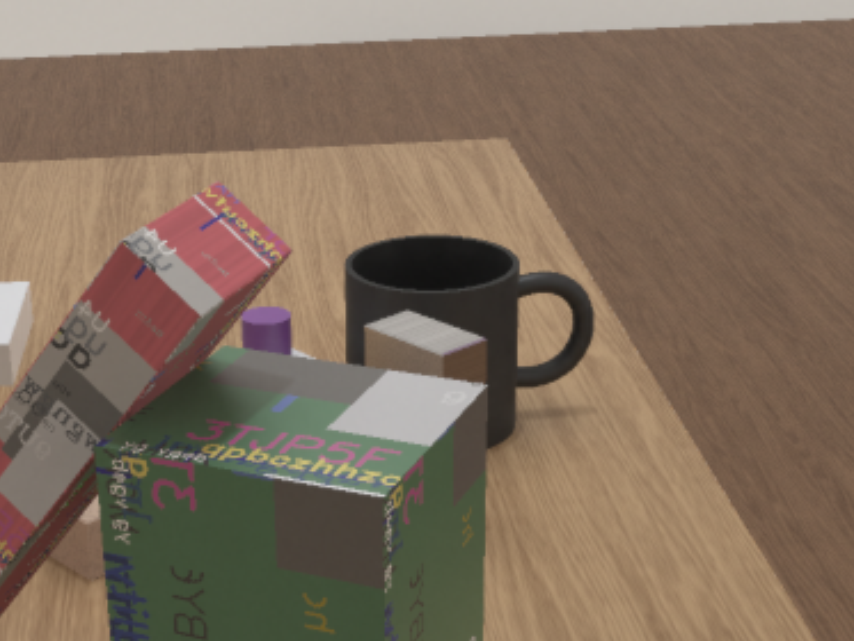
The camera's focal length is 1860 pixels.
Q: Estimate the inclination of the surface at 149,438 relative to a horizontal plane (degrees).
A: 0 degrees
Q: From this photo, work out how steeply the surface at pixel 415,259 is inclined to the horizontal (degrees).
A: 90 degrees
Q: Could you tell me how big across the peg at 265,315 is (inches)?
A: 0.9 in
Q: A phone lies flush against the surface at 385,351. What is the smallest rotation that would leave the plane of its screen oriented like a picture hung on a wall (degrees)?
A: 0 degrees
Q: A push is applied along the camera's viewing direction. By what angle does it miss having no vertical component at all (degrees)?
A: 21 degrees
